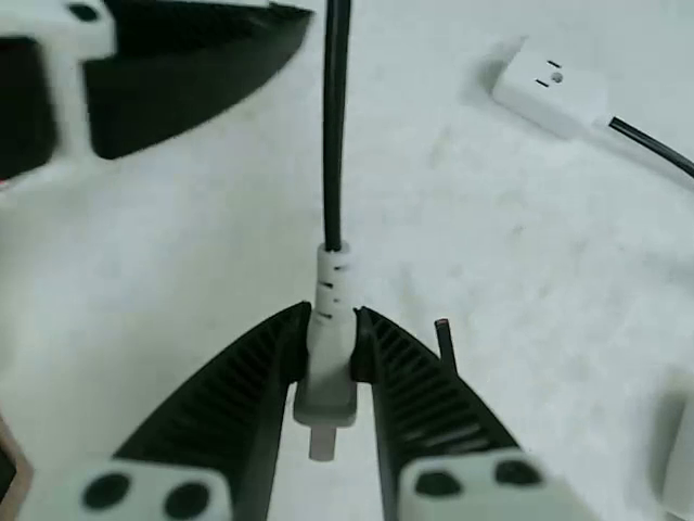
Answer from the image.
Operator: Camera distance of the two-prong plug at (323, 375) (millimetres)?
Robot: 122 mm
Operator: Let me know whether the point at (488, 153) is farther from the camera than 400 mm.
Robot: No
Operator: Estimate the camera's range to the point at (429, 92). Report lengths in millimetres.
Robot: 269 mm
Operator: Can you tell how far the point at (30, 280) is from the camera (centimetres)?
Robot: 22.4 cm
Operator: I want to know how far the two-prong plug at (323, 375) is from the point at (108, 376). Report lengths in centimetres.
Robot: 13.5 cm
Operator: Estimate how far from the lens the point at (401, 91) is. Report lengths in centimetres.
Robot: 26.9 cm
